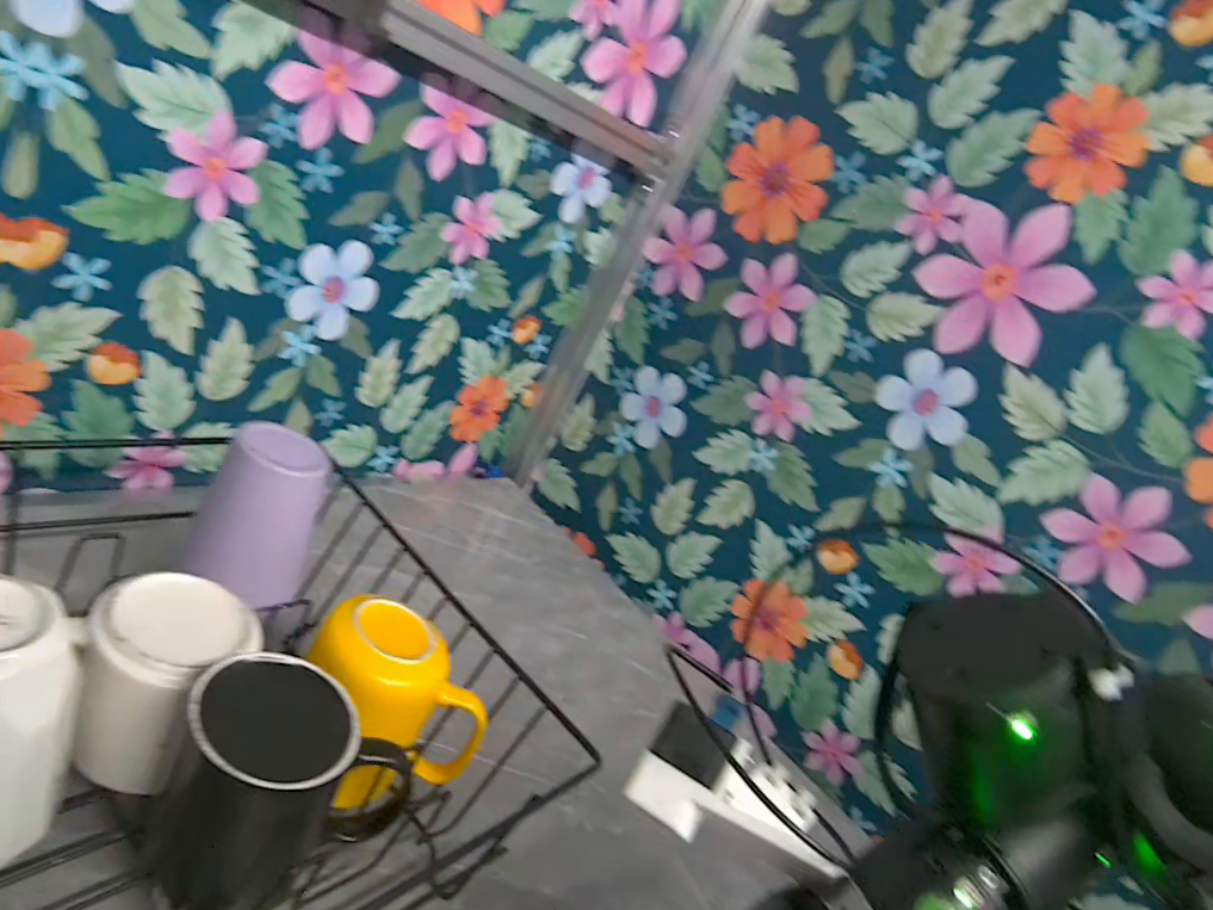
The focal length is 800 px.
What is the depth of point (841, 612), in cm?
83.4
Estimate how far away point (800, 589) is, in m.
0.859
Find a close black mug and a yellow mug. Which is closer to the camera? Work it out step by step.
Close black mug: pixel (265, 751), depth ≈ 36.4 cm
Yellow mug: pixel (384, 651), depth ≈ 44.6 cm
Comparison: 36.4 < 44.6
Answer: close black mug
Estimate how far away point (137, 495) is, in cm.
66.8
